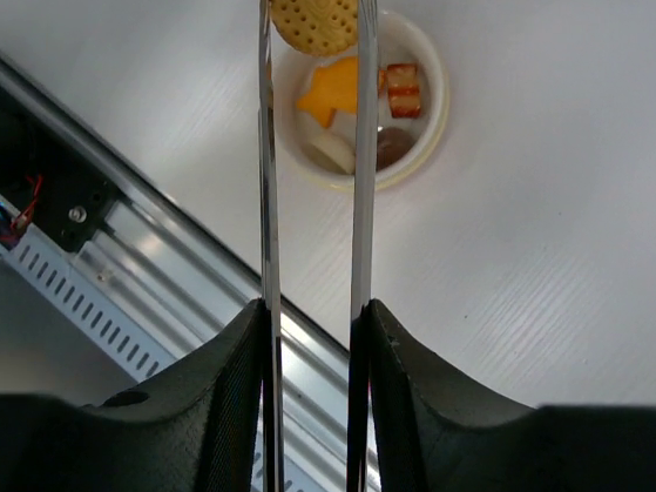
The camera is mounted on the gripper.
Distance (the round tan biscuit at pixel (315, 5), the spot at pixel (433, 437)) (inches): 7.3
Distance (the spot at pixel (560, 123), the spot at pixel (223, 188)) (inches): 9.6
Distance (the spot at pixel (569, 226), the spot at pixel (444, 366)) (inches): 10.2
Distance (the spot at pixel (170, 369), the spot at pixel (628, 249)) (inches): 12.3
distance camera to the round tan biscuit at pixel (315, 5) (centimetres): 19.3
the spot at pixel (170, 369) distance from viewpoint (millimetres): 89
